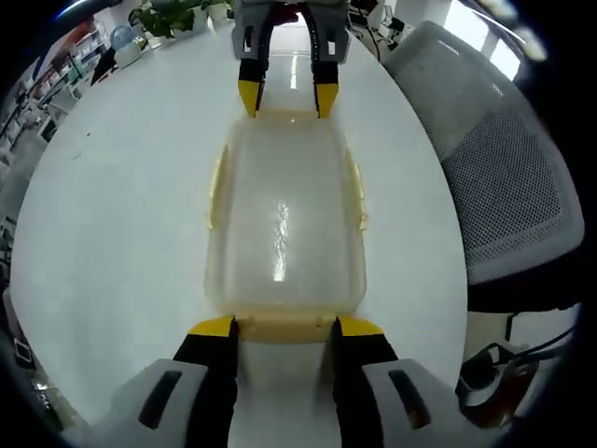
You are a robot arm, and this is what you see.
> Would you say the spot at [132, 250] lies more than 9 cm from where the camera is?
yep
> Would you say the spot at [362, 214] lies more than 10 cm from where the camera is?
yep
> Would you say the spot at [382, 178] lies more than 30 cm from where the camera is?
nope
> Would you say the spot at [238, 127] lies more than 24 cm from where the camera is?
nope
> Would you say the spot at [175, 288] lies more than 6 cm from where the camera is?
yep
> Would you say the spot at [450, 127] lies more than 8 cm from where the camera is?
yep
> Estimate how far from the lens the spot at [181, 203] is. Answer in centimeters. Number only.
14.7
